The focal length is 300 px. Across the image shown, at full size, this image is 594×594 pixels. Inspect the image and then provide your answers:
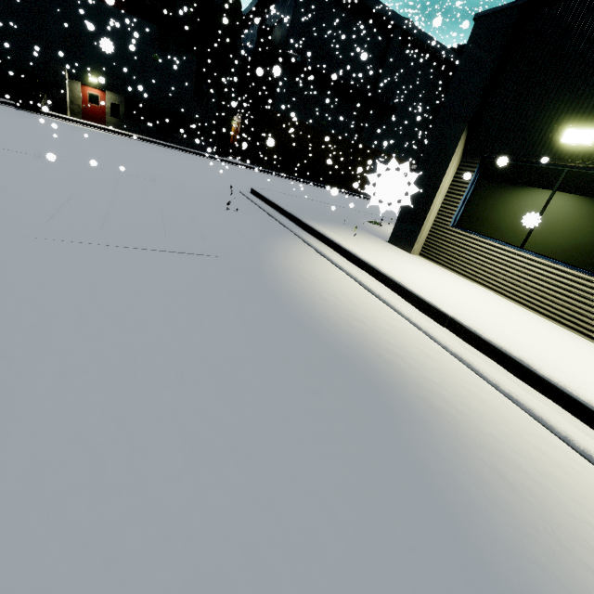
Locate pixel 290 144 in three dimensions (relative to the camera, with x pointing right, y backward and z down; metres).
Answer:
(-0.60, -29.48, -15.16)

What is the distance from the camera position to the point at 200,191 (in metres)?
9.10

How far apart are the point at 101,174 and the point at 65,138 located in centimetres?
704

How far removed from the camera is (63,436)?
1.48 metres

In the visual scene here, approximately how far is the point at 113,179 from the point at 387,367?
7884mm

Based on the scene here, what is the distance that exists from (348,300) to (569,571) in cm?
304

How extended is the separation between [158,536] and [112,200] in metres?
6.00

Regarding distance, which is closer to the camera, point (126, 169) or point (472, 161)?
point (472, 161)

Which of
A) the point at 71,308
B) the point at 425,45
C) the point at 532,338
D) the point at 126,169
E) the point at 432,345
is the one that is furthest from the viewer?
the point at 425,45

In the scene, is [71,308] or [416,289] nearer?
[71,308]

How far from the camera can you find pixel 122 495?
1.32 meters

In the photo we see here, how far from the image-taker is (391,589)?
4.14 ft

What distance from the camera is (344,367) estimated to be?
8.73 ft

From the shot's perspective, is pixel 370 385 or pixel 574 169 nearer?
pixel 370 385

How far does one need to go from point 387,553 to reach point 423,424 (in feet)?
3.47

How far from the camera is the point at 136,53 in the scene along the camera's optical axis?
21797 millimetres

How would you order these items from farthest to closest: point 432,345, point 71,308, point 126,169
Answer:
point 126,169 → point 432,345 → point 71,308

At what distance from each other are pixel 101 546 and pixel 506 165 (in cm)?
764

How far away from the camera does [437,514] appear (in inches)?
64.2

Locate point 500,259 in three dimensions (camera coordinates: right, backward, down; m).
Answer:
(3.93, -5.73, -0.73)

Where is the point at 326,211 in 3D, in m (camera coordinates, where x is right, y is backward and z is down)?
(1.07, -10.86, -3.14)

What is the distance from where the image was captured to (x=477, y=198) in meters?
6.32

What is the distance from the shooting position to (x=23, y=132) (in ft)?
34.7
